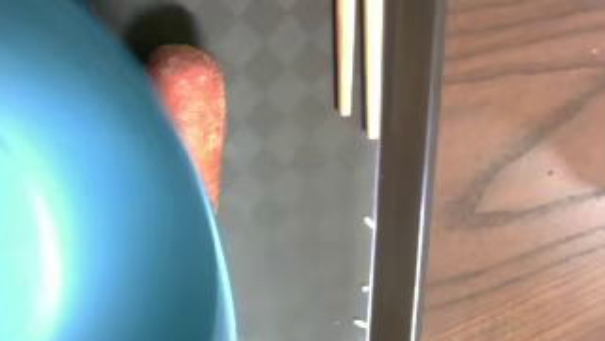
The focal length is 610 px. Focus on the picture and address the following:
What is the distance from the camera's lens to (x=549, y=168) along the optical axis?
291mm

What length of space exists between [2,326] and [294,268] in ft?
0.37

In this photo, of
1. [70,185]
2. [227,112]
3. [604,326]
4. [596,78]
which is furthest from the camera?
[604,326]

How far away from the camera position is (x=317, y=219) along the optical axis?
0.23 m

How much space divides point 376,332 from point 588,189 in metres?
0.13

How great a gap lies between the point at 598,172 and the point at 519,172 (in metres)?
0.05

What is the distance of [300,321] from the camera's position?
0.25 meters

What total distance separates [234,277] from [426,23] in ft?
0.37

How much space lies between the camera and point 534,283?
0.31m

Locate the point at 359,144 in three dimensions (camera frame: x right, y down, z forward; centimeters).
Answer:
(2.0, -1.0, 23.4)

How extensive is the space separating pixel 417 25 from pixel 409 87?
0.073 ft

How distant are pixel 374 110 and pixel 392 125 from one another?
0.01 metres

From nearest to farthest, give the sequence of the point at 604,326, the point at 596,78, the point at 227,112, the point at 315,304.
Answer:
the point at 227,112 → the point at 315,304 → the point at 596,78 → the point at 604,326

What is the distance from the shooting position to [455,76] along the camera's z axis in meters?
0.25

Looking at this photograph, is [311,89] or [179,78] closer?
[179,78]

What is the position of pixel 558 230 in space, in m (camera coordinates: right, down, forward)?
(0.118, 0.028, 0.307)

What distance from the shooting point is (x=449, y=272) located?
28.1cm

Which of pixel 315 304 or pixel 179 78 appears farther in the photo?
pixel 315 304

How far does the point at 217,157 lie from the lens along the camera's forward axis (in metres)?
0.19

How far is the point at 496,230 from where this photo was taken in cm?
28.7

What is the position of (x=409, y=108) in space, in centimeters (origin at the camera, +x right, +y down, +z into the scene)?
(3.8, -2.3, 23.5)

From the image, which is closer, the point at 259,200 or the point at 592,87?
the point at 259,200

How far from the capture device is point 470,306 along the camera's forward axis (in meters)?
0.29
